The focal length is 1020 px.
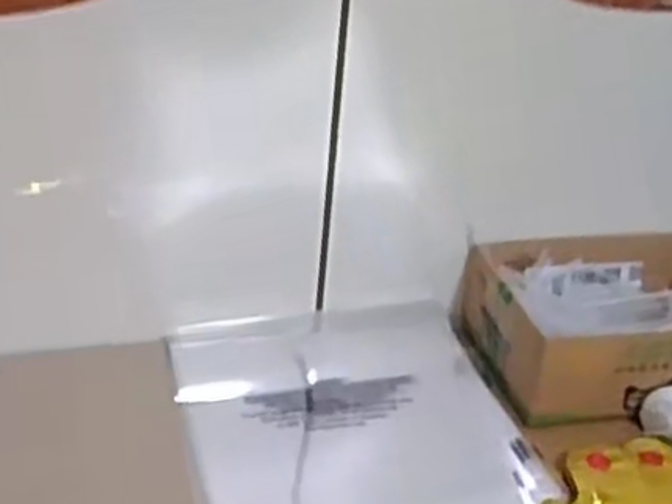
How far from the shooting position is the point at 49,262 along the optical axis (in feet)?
2.27

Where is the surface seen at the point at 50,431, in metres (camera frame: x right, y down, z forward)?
(-0.184, 0.115, 0.659)

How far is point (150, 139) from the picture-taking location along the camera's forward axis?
68.9 cm

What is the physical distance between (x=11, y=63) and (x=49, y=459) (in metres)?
0.25

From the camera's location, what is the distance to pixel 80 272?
703 millimetres

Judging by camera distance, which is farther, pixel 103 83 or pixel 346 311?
pixel 346 311

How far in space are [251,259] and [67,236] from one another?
13.1 cm

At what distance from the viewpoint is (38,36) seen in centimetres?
63.6

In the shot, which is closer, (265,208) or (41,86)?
(41,86)

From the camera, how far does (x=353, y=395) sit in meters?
0.69

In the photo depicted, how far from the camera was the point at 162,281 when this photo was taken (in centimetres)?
73.2

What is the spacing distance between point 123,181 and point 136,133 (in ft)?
0.12

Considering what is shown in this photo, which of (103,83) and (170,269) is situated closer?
(103,83)

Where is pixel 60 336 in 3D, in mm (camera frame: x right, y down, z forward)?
(-190, 58, 699)

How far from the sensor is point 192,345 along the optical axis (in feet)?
2.44

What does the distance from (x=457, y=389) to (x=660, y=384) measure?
0.13 metres

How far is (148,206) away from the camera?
0.71 metres

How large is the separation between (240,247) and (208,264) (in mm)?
27

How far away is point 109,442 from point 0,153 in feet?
0.66

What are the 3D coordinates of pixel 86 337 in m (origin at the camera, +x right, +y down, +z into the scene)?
(-0.174, 0.060, 0.709)

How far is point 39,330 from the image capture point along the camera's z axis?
69.3cm
